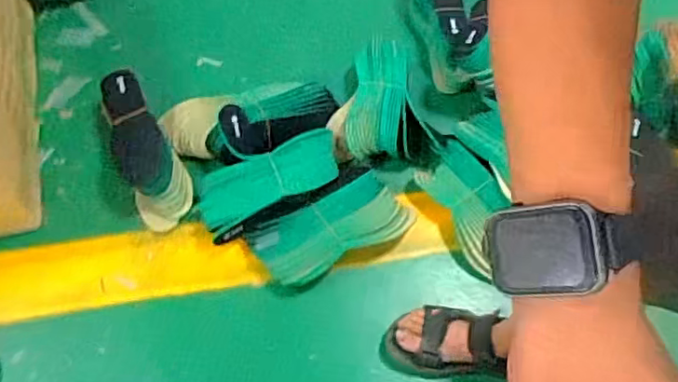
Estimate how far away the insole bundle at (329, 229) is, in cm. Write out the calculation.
Opposite edges: (262, 265), (395, 196)
Physical size ≈ 26.3 cm
Size in pixels = √((395 - 262)² + (265 - 196)²) = 150 px
Focal length ≈ 590 px
Distance = focal length · physical size / size in pixels = 590 · 26.3 / 150 = 103.4 cm
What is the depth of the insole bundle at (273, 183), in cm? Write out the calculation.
Opposite edges: (197, 211), (332, 146)
Physical size ≈ 26.9 cm
Size in pixels = √((332 - 197)² + (211 - 146)²) = 150 px
Distance = focal length · physical size / size in pixels = 590 · 26.9 / 150 = 105.8 cm
